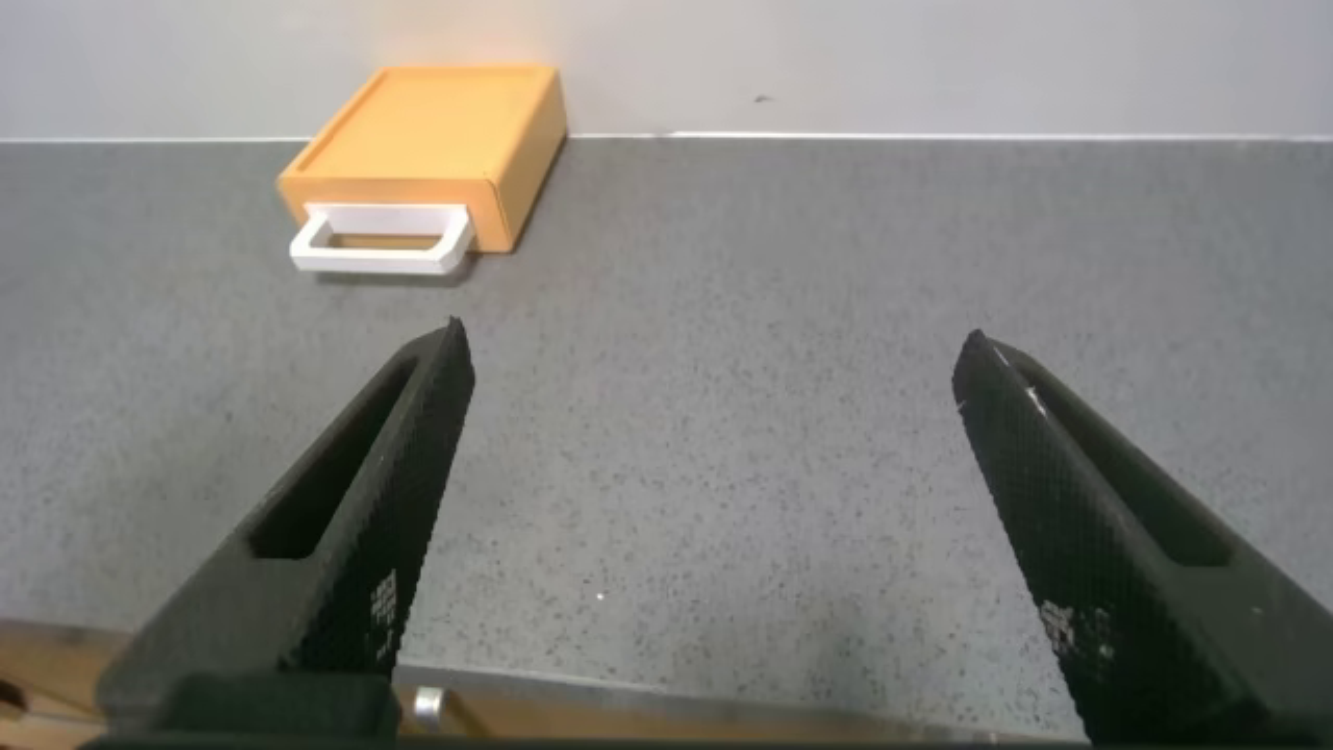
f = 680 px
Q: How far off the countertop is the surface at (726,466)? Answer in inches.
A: 0.0
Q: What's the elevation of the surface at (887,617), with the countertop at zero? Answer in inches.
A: 0.0
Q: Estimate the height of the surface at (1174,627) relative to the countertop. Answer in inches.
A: 11.2
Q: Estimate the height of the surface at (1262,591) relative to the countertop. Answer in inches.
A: 11.2
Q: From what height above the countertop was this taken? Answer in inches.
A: 14.1
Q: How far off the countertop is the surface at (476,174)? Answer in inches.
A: 3.1
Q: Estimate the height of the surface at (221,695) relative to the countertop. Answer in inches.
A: 11.8
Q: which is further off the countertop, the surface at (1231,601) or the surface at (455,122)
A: surface at (1231,601)
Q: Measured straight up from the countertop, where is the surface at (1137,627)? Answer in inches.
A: 11.0
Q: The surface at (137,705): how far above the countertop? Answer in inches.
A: 11.8
